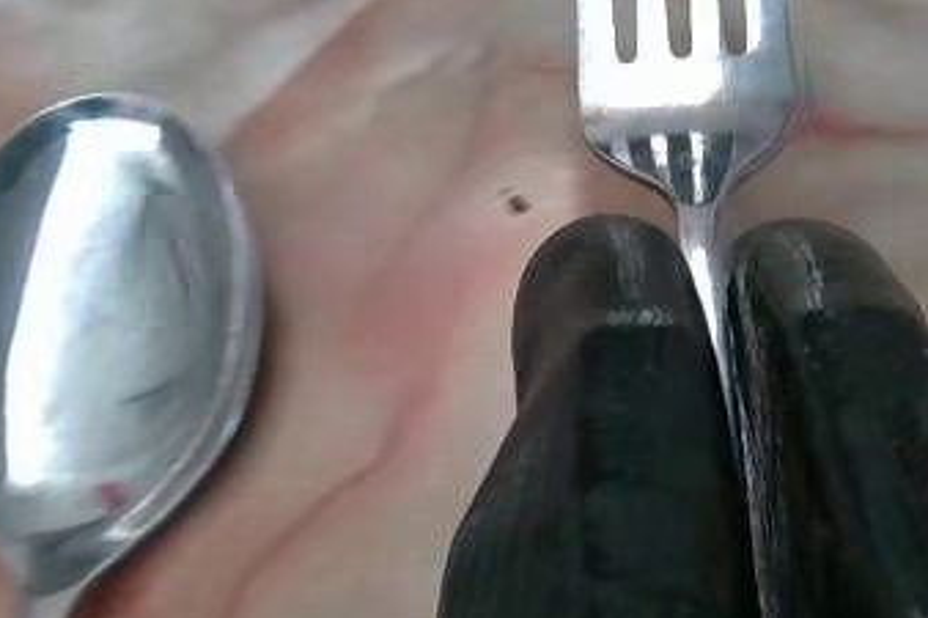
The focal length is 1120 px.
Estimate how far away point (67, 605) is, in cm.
12.2
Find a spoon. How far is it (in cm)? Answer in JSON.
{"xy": [91, 298], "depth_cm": 13.1}
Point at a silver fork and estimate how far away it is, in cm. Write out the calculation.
Position in the image: (690, 119)
Endpoints: (577, 85), (795, 61)
Size in the image = sqrt((795 - 577)**2 + (85 - 61)**2) = 219 px
Actual size ~ 2.6 cm
Depth = focal length * actual size / size in the image = 1120 * 2.6 / 219 = 13.3 cm
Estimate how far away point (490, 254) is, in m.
0.154
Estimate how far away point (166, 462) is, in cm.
12.7
